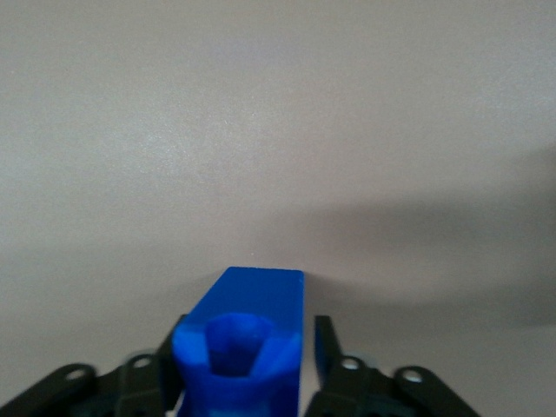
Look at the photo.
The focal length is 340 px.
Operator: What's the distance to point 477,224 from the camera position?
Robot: Around 17.9 cm.
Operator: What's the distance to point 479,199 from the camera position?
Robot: Around 17.7 cm.
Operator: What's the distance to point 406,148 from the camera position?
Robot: Around 17.9 cm.
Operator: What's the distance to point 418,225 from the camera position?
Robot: Around 18.2 cm.
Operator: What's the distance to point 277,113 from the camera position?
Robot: Around 18.3 cm.
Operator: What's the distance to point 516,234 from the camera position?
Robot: Around 17.7 cm.
